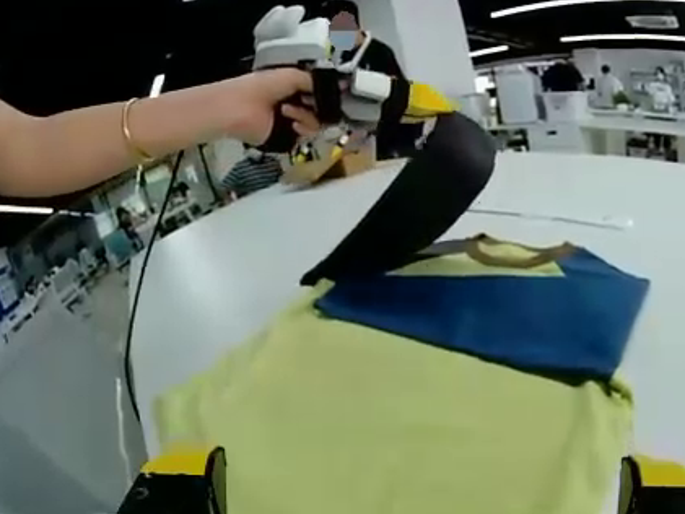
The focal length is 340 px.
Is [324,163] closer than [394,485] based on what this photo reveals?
No

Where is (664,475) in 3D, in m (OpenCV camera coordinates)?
(0.085, 0.059, 0.048)

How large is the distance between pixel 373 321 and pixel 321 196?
828 mm

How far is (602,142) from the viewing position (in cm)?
212.5

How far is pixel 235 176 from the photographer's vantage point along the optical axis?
9.173ft

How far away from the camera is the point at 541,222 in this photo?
442 millimetres

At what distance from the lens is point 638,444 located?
116 millimetres

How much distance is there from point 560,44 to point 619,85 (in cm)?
159.8

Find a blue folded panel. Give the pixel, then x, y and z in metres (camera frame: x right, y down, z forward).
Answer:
(506, 308), at (0.142, 0.044, 0.273)

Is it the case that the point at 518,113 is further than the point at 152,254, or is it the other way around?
the point at 518,113

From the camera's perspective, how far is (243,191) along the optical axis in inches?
109.91

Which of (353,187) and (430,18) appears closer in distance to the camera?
(353,187)

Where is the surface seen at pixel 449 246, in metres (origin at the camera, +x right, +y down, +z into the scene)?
(0.139, -0.015, 0.434)

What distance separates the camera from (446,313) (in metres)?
0.299

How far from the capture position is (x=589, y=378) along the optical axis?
0.564 feet

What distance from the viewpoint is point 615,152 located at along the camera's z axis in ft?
10.113

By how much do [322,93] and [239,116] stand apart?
0.070 meters

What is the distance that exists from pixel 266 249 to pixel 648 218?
0.693m
